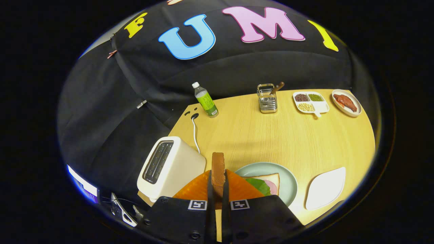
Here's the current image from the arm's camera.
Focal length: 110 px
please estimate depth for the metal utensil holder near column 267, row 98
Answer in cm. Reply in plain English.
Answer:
The metal utensil holder near column 267, row 98 sits about 41.0 cm away.
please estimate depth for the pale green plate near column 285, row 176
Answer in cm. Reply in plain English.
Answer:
The pale green plate near column 285, row 176 sits about 22.8 cm away.
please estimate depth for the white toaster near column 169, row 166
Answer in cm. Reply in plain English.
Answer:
The white toaster near column 169, row 166 sits about 21.7 cm away.
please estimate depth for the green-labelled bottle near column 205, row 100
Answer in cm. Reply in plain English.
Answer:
The green-labelled bottle near column 205, row 100 sits about 50.7 cm away.
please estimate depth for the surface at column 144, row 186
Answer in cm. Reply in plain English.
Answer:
The surface at column 144, row 186 sits about 18.7 cm away.
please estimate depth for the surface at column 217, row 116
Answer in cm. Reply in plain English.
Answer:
The surface at column 217, row 116 sits about 56.9 cm away.
